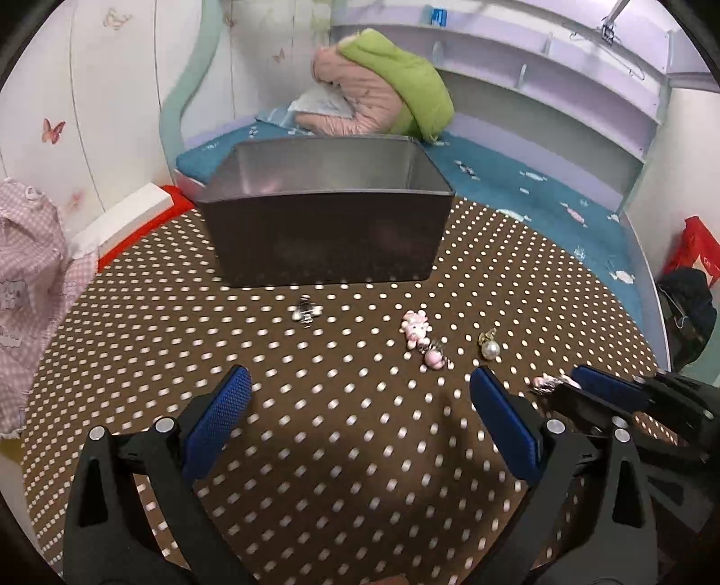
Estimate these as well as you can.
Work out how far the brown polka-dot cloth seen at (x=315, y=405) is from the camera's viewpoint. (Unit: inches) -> 5.1 inches
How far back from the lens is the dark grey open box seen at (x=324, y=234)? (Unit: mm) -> 151 millimeters
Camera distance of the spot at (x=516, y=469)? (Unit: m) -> 0.062 meters
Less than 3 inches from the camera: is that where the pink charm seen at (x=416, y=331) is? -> no
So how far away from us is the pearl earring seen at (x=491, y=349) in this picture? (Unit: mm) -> 146 millimeters
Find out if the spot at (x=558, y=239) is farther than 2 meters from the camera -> no
